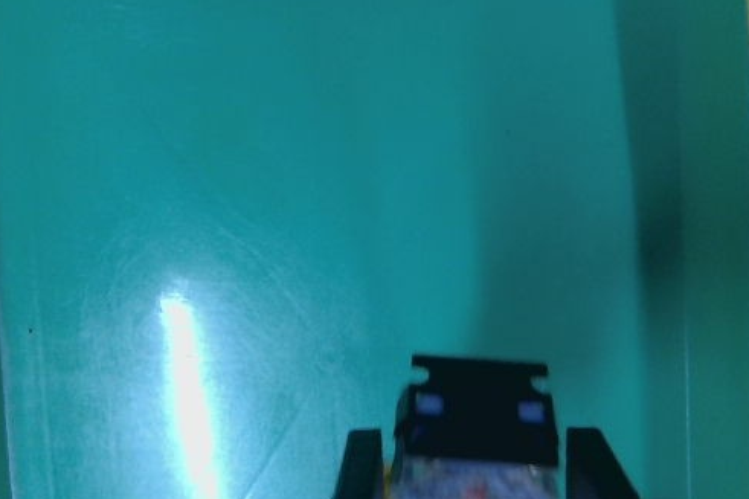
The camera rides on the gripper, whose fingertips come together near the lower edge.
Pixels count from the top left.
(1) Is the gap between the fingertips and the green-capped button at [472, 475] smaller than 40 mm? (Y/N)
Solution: Y.
